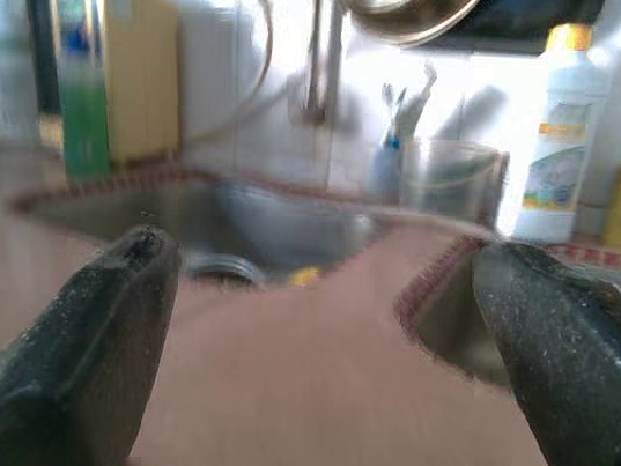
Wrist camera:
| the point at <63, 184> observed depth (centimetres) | 62.9 |
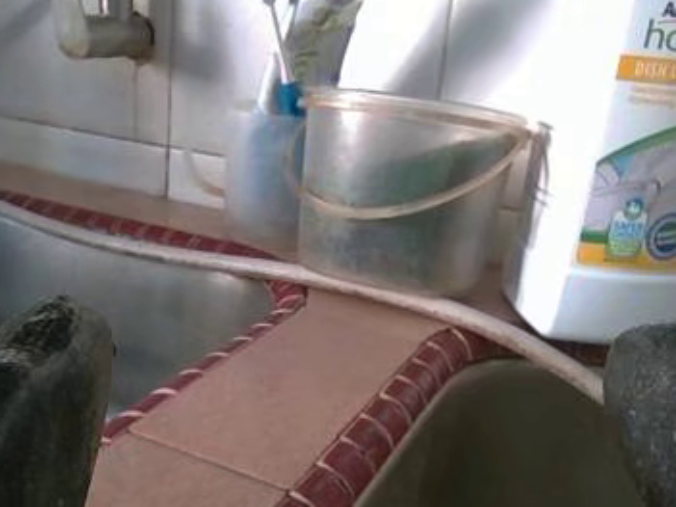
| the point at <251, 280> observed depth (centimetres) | 43.0 |
